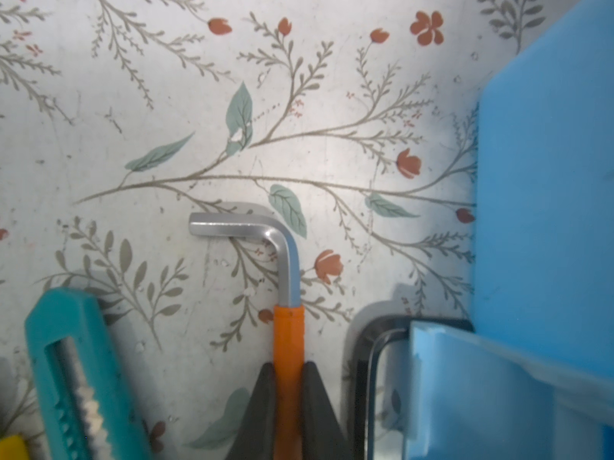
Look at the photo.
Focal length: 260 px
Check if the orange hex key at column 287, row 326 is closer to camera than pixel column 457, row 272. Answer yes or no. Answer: Yes
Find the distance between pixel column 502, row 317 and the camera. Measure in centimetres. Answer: 9.3 cm
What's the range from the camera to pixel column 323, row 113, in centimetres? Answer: 11.1 cm
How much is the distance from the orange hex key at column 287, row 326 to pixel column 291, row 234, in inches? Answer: 1.2 in
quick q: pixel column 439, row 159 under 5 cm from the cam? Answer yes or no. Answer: No
